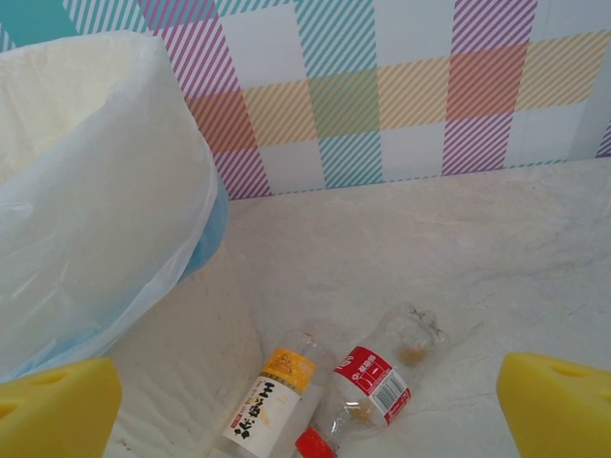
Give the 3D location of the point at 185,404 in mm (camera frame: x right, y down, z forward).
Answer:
(-83, 121, 259)

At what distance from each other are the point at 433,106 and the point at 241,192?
309mm

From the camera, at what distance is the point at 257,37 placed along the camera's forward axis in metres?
0.451

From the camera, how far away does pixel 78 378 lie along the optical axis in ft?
0.255

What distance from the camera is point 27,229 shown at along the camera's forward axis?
0.129 m

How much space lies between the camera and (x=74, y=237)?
14.1 centimetres

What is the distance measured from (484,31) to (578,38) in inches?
4.28

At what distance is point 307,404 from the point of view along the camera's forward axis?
0.315 meters

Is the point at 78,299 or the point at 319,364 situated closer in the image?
the point at 78,299

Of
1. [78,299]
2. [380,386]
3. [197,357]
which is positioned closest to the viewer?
[78,299]

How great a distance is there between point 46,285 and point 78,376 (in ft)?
0.245

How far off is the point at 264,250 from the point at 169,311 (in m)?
0.294

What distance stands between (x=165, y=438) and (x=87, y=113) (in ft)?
0.868

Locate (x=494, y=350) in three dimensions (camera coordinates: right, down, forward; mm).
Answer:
(180, 115, 361)

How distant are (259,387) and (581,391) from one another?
0.281 meters

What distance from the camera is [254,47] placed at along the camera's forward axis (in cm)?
45.9

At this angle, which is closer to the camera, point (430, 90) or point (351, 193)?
point (430, 90)

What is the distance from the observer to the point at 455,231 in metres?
0.475

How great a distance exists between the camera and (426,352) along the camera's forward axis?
354 mm

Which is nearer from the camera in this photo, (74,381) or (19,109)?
(74,381)

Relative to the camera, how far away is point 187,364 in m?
0.247

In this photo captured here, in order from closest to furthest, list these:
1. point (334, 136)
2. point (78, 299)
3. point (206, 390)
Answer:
1. point (78, 299)
2. point (206, 390)
3. point (334, 136)

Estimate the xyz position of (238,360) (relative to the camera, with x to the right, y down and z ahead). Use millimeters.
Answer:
(-56, 111, 318)
